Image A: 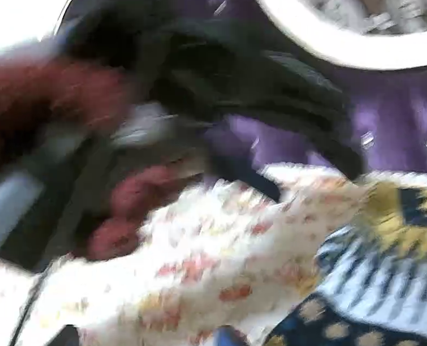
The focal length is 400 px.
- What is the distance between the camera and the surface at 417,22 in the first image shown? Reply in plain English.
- The depth of the surface at 417,22 in the first image shown is 44.6 cm.
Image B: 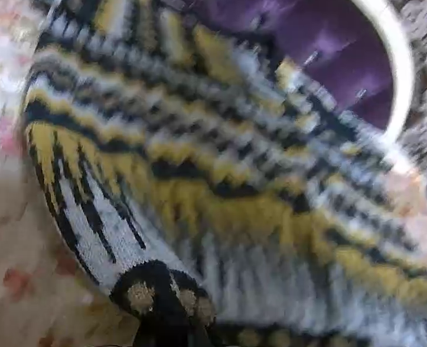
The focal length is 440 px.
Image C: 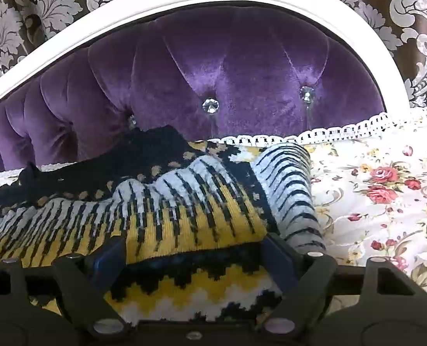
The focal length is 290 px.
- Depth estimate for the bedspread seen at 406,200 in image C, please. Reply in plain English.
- The scene depth at the bedspread seen at 406,200 in image C is 16.6 cm.
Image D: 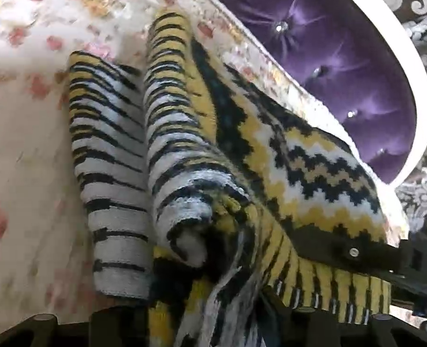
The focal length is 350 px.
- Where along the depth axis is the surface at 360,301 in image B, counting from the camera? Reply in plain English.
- The surface at 360,301 in image B lies at roughly 26.2 cm from the camera.
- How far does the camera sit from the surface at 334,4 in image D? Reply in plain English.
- The camera sees the surface at 334,4 in image D at a depth of 43.1 cm.
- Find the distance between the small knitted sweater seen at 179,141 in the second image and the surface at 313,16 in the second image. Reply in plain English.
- The estimated distance from the surface at 313,16 in the second image to the small knitted sweater seen at 179,141 in the second image is 39.9 cm.
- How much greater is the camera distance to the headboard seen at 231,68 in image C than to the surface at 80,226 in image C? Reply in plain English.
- Relative to the camera, the headboard seen at 231,68 in image C is deeper than the surface at 80,226 in image C by 8.5 cm.
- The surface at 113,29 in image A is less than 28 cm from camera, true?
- yes
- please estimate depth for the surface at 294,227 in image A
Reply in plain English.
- The surface at 294,227 in image A is at a depth of 37.5 cm.
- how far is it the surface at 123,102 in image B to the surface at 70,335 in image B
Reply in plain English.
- As the crow flies, the surface at 123,102 in image B to the surface at 70,335 in image B is 15.2 cm.
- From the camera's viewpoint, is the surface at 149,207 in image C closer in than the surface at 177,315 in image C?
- no
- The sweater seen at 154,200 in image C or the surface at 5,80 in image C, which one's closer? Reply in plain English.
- Of the surface at 5,80 in image C and the sweater seen at 154,200 in image C, the one in front from the camera's view is the sweater seen at 154,200 in image C.
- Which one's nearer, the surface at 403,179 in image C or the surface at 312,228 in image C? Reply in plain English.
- Out of the surface at 403,179 in image C and the surface at 312,228 in image C, closest to the camera is the surface at 312,228 in image C.
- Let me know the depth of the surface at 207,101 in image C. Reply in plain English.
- In camera coordinates, the surface at 207,101 in image C has a depth of 29.0 cm.
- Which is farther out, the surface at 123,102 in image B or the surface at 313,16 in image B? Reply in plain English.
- Of the surface at 123,102 in image B and the surface at 313,16 in image B, the more remote from the camera is the surface at 313,16 in image B.
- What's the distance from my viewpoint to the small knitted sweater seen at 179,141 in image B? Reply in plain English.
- Relative to the camera, the small knitted sweater seen at 179,141 in image B sits at a depth of 27.4 cm.
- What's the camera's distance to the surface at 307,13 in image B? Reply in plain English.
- The camera's distance to the surface at 307,13 in image B comes out to 57.6 cm.
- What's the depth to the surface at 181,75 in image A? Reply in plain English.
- From where the picture was taken, the surface at 181,75 in image A is about 19.1 cm away.
